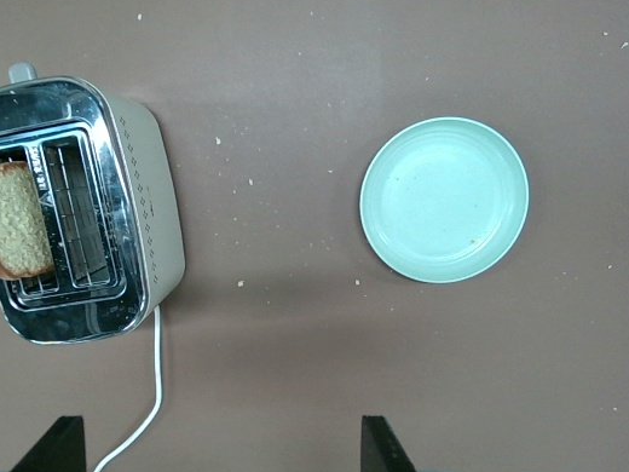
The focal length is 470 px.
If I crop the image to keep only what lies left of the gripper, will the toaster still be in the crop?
yes
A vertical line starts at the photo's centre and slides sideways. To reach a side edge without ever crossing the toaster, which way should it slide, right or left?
right
